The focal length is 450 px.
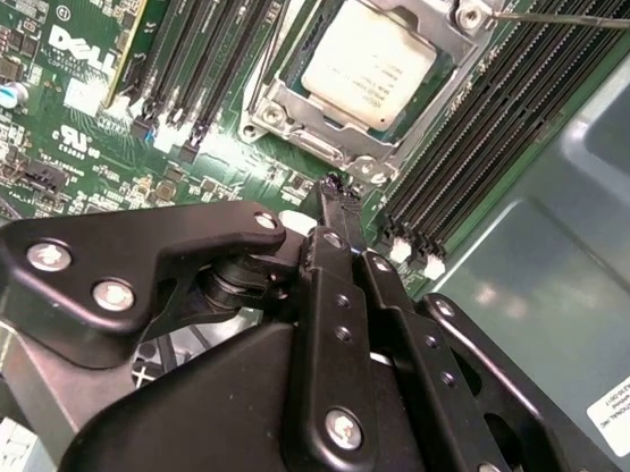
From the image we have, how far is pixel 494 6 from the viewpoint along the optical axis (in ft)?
0.566

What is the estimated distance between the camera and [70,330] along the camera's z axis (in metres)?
0.063

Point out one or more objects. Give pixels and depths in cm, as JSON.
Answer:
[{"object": "cpu cover", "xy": [290, 111], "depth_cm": 18.3}]

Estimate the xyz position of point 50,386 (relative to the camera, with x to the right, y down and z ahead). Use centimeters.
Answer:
(-3.7, 2.1, 6.1)

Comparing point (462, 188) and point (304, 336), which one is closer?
point (304, 336)

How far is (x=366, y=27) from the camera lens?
0.550 ft

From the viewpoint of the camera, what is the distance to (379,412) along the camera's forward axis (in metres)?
0.080

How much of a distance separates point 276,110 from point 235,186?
0.042 meters

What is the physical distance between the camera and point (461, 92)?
0.190 m

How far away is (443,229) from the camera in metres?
0.219

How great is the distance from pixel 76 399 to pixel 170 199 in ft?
0.504

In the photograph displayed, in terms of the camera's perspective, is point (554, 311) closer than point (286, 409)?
No

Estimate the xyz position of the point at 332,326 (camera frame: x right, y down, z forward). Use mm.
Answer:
(3, 17, 85)

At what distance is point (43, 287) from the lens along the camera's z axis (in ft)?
0.206

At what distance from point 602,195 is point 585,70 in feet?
0.178

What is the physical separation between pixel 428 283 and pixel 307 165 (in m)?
0.093

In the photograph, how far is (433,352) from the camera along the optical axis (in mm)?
93

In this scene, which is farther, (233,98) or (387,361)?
(233,98)
